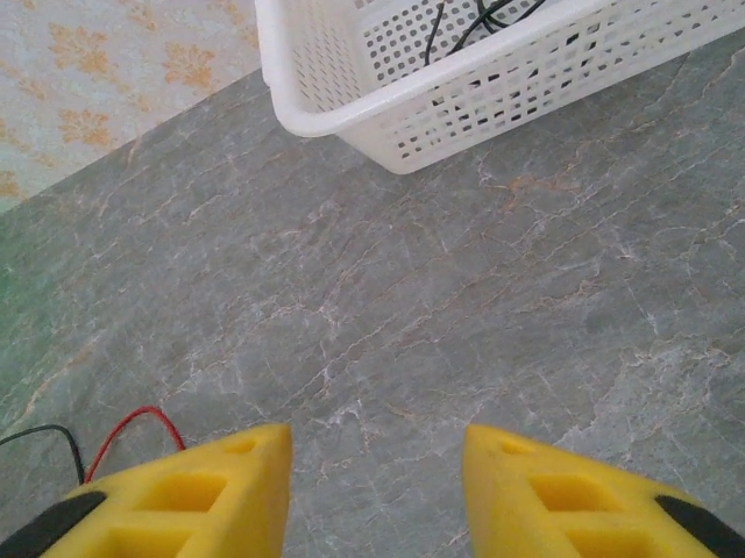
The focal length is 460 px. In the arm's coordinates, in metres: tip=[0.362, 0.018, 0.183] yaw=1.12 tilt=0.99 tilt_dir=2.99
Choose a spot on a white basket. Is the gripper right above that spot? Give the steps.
White basket: pixel (347, 76)
Where the gripper would land: (514, 480)
Gap right in the picture ≈ -0.079 m
Gap up in the picture ≈ 0.282 m
Picture right, in the arm's axes = (cos(yaw), sin(yaw)) = (cos(1.12), sin(1.12)) = (0.436, 0.900)
Picture up, in the arm's axes = (-sin(yaw), cos(yaw)) = (-0.900, 0.436)
Move = gap right × picture right + gap up × picture up = -0.079 × (0.436, 0.900) + 0.282 × (-0.900, 0.436) = (-0.288, 0.052) m
Goal = tip + move = (0.362, 0.018) + (-0.288, 0.052) = (0.074, 0.070) m
Distance to move = √((-0.288)² + 0.052²) = 0.293 m
Lined up (within 0.02 m)? 0.293 ≥ 0.02, so no
